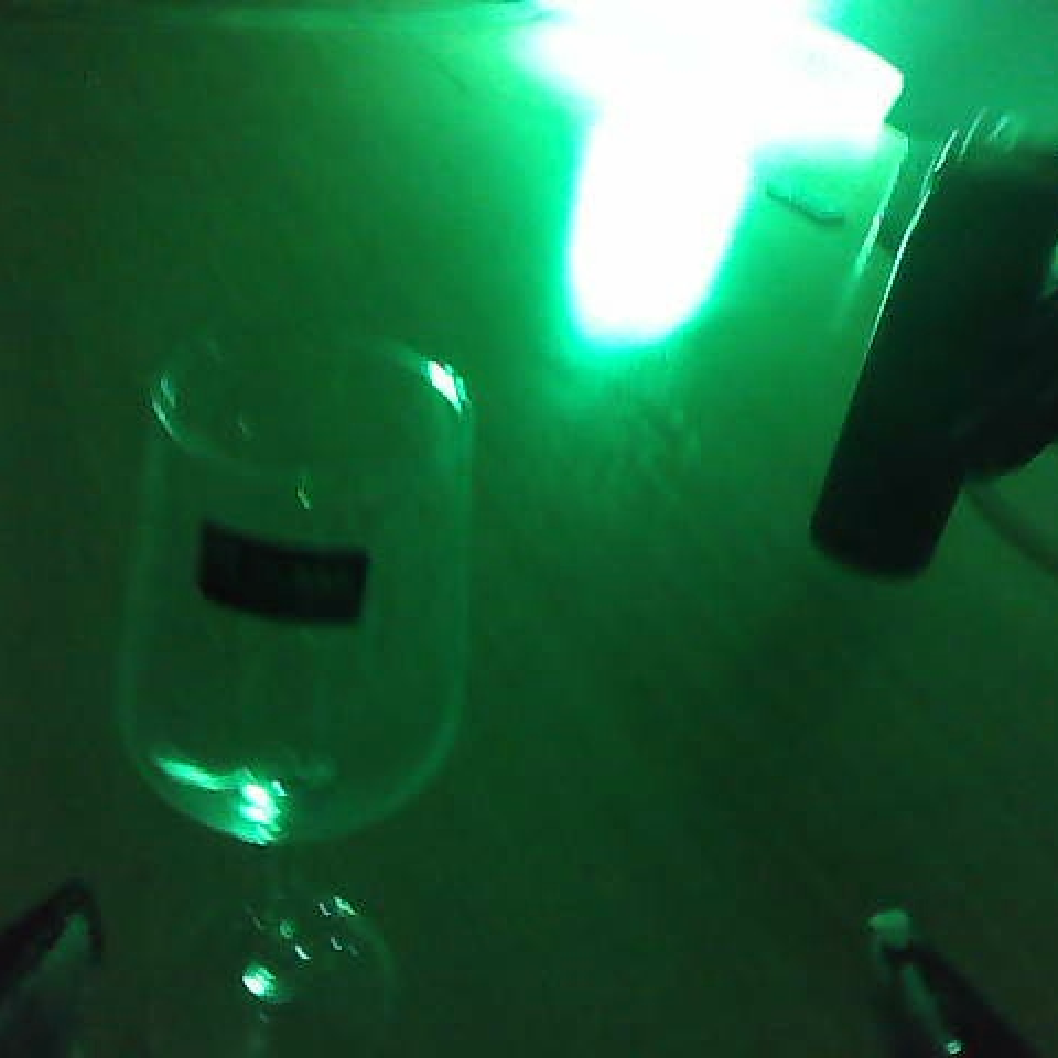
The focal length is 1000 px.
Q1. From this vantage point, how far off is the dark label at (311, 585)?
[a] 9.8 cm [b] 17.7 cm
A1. b

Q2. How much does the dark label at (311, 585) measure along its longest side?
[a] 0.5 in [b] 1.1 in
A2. b

